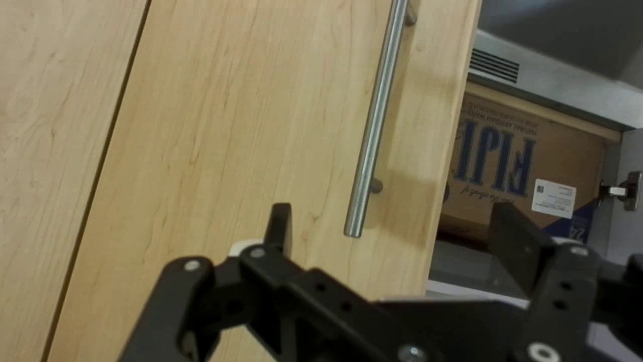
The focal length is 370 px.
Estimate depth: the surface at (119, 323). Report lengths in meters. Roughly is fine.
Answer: approx. 0.36 m
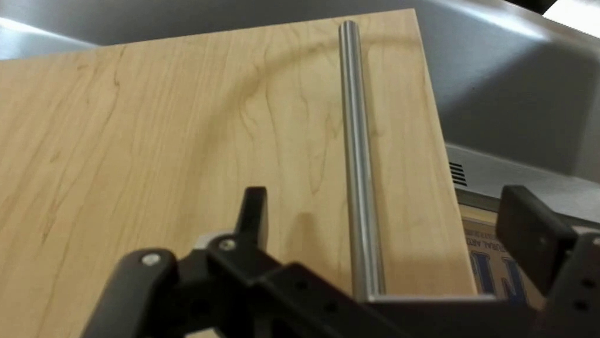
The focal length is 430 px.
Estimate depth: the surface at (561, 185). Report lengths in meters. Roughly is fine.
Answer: approx. 0.55 m
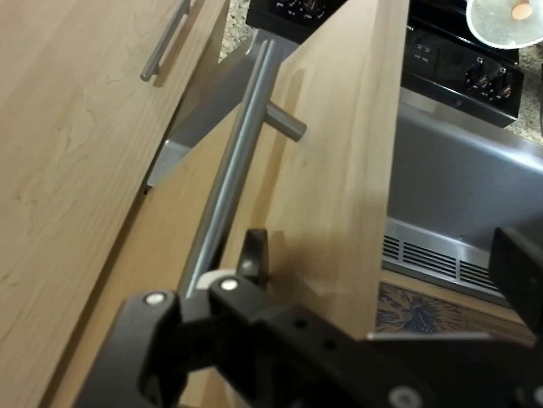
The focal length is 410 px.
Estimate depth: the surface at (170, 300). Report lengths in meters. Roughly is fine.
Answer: approx. 0.11 m
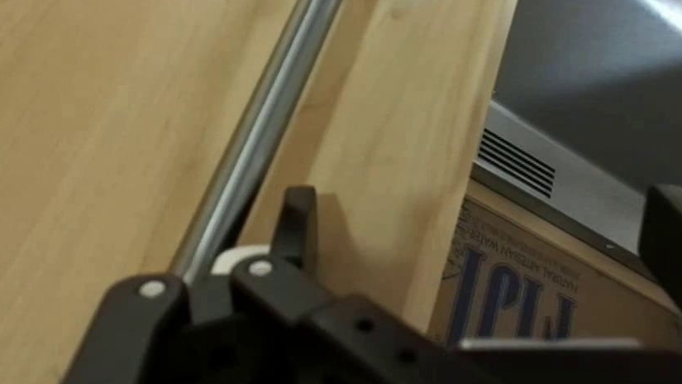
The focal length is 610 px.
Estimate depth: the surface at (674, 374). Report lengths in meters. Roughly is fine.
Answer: approx. 0.09 m
